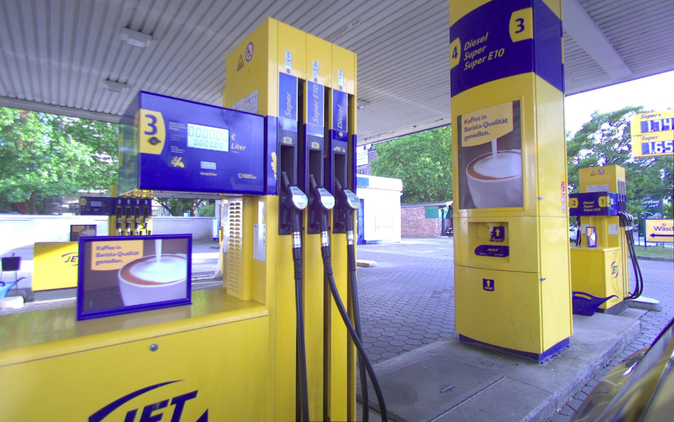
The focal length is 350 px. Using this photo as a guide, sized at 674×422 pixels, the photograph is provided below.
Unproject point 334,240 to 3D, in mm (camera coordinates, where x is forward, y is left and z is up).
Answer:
(10720, -72, -987)

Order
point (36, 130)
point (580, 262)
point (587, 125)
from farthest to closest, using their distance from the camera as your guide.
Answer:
1. point (36, 130)
2. point (587, 125)
3. point (580, 262)

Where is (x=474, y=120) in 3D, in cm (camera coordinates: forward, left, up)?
(363, -148, 87)

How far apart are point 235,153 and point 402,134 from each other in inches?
476

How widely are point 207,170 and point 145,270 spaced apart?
25.1ft

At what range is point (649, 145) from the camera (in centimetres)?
1642

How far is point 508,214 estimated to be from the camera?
11.1ft

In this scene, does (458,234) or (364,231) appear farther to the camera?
(364,231)

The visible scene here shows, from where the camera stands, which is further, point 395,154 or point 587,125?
point 395,154

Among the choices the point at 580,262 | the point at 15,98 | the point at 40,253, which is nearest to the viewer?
the point at 580,262

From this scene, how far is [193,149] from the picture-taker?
145cm

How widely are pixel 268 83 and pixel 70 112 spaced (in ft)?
39.3

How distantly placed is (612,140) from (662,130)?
1015 centimetres

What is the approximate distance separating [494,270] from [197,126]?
11.3 metres

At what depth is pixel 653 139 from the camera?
16317 mm

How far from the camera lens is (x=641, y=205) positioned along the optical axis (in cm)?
1972

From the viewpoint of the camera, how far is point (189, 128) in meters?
1.23

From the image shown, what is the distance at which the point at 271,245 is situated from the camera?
2066cm

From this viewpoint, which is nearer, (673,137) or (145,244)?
(145,244)

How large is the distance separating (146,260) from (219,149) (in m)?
7.34

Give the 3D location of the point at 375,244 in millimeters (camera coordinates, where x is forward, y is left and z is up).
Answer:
(22976, -2855, -2378)

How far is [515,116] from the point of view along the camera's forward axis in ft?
10.8

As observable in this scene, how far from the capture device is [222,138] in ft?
4.31
